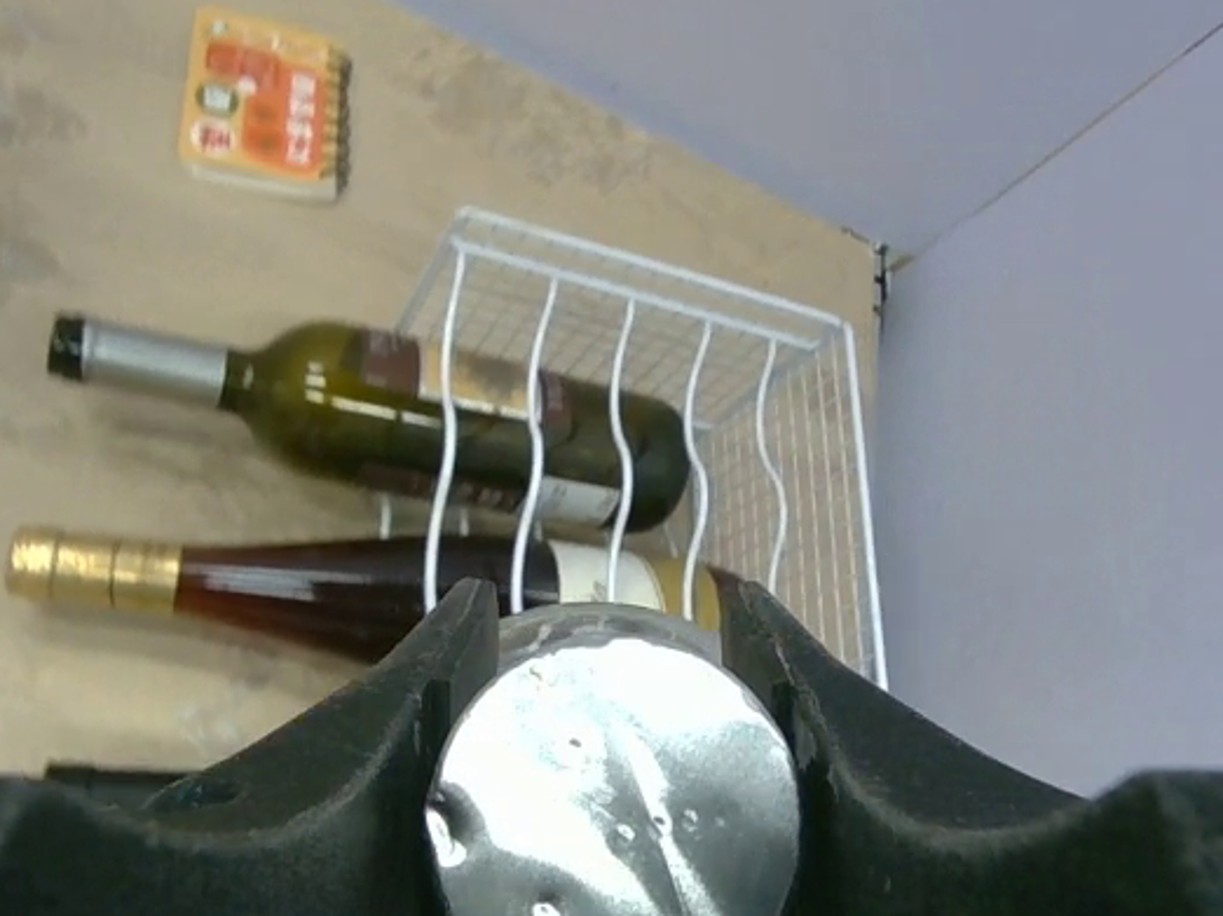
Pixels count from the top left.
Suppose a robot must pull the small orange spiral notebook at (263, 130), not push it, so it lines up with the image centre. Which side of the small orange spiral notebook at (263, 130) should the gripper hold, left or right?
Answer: right
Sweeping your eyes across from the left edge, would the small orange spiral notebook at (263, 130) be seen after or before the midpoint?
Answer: before
